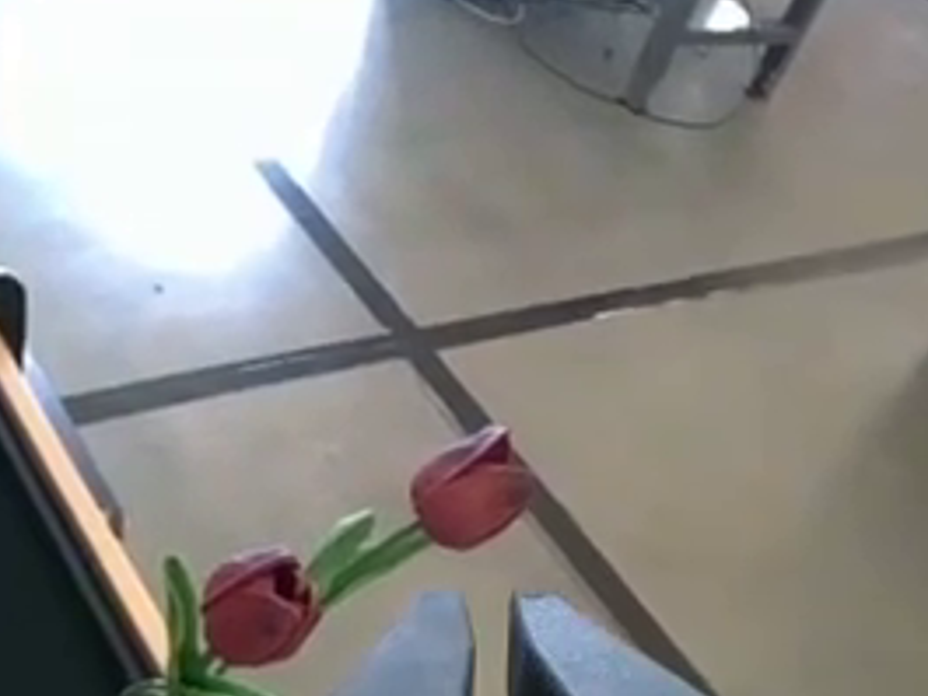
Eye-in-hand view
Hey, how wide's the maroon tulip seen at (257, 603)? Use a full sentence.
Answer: The real width of the maroon tulip seen at (257, 603) is roughly 3.3 centimeters.
